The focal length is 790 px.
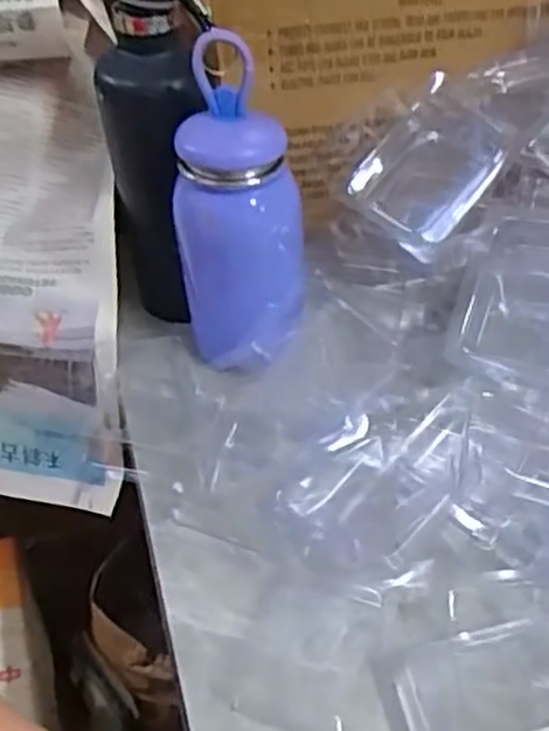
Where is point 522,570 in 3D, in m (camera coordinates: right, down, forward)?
(0.127, 0.105, 0.386)

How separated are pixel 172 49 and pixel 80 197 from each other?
0.142m

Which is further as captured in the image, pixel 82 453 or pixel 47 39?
pixel 82 453

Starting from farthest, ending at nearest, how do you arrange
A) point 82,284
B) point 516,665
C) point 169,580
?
point 82,284, point 169,580, point 516,665

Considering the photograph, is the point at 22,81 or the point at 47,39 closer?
the point at 47,39

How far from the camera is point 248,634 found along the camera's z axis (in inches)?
15.14

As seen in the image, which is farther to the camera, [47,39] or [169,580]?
[47,39]

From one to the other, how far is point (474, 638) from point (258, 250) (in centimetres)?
26.5

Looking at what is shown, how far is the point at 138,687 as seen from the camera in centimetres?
70.6

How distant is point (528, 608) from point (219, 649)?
0.512ft

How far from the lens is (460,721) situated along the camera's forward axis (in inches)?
13.36

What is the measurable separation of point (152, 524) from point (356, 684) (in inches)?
5.80

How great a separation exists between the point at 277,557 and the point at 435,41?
1.278 ft

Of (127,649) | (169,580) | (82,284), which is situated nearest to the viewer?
(169,580)

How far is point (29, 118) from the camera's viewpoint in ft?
1.905

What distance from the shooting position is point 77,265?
1.836 feet

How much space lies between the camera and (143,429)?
507 mm

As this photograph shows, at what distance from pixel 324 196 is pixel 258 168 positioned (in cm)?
19.5

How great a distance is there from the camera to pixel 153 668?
0.694m

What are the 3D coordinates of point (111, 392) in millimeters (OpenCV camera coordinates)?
(-104, 20, 530)

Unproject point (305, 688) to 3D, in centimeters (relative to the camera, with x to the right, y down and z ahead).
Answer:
(1.4, 15.4, 36.2)

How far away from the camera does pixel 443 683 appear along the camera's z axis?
35.5cm

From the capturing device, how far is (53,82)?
23.04 inches
